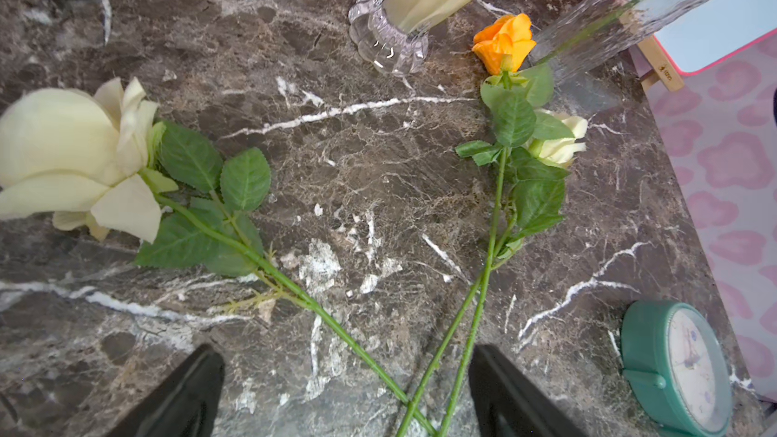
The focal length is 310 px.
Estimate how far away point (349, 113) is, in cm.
28.7
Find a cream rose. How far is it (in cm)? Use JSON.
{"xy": [66, 152], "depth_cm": 15.4}
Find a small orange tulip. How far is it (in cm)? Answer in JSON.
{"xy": [506, 38], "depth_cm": 34.3}
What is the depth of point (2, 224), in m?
0.173
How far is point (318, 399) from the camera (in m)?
0.214
